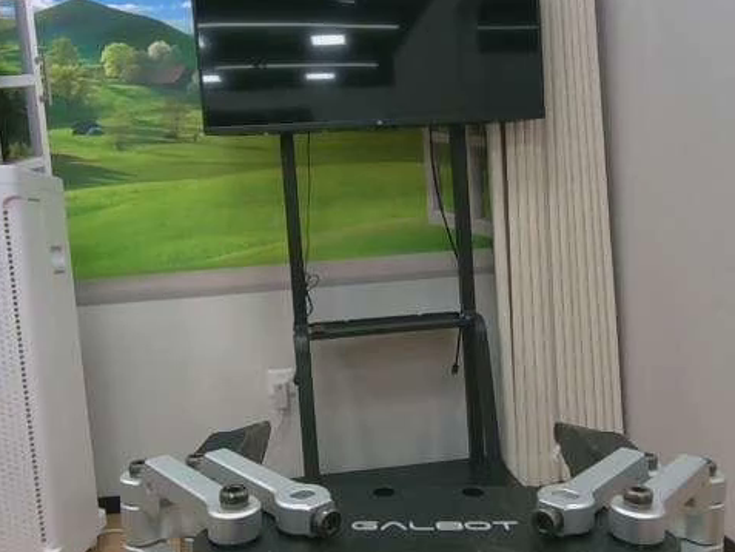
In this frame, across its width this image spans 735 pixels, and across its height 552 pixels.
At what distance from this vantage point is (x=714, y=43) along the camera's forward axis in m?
1.35

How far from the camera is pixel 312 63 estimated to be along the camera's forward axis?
5.337ft

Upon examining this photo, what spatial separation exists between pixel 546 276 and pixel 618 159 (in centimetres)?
40.4

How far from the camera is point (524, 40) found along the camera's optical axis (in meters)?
1.67

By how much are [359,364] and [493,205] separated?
25.59 inches

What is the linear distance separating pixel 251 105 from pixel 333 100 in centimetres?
21.6

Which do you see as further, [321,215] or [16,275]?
[321,215]

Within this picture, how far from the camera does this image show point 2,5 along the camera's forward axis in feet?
5.92

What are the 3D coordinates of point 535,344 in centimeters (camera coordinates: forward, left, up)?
(181.3, -51.0, -21.0)

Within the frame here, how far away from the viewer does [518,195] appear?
5.839 feet

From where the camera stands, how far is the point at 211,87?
160.5 cm

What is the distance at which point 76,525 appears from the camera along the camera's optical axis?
5.043ft

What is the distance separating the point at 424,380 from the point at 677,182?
940mm

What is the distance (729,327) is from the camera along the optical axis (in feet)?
4.51

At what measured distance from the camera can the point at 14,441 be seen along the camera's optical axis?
1398 millimetres

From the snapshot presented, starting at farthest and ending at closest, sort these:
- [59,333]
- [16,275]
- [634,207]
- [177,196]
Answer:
[177,196] > [634,207] > [59,333] > [16,275]

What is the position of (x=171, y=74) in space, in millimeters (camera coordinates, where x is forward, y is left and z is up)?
(1842, 583, 599)

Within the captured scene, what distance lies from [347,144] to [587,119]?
0.72 m

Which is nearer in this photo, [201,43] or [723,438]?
[723,438]

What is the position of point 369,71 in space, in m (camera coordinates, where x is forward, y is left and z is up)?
(1.640, -0.006, 0.545)

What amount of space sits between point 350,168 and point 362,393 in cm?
71.5

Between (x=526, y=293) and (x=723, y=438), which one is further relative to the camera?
(x=526, y=293)

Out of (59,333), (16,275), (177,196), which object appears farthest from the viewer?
(177,196)
